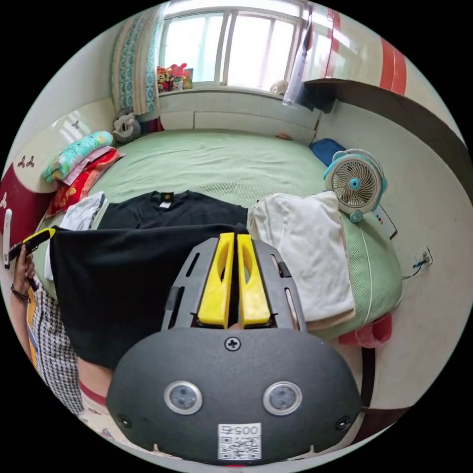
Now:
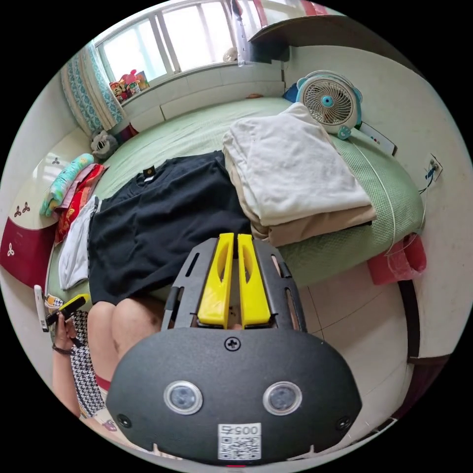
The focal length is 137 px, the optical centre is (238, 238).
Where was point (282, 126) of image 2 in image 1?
[312, 225]
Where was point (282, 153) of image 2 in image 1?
[304, 261]
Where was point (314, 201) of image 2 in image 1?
[313, 313]
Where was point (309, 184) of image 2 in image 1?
[315, 298]
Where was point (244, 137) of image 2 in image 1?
[277, 222]
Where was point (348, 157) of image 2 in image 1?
[351, 246]
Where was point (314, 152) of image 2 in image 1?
[329, 264]
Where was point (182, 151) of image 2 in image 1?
[205, 186]
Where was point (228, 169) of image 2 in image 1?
hidden
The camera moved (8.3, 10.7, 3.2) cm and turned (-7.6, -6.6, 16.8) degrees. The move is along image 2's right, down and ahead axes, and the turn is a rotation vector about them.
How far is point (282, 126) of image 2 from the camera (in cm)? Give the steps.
Same point in image 1: (312, 225)
Lens distortion: too large to triangulate
Depth by eye: about 20.8 cm
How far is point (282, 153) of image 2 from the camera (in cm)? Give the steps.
Same point in image 1: (304, 261)
Lens distortion: too large to triangulate
Depth by eye: about 19.3 cm
